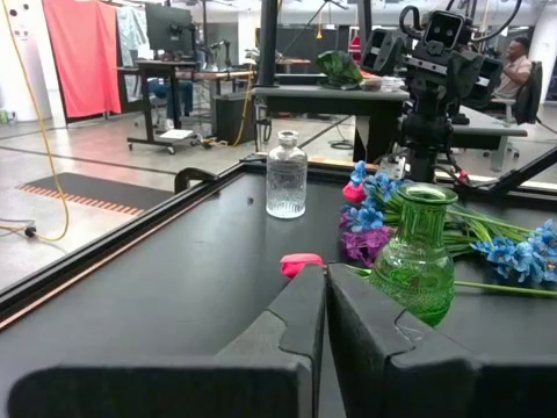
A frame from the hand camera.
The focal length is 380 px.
The distance from the camera to the surface at column 159, row 196 comes out to 298.8 centimeters.
The z-distance from the camera to the surface at column 406, row 122 is 66.0 centimeters.
The camera is separated from the surface at column 80, row 344 by 32.5 centimeters.
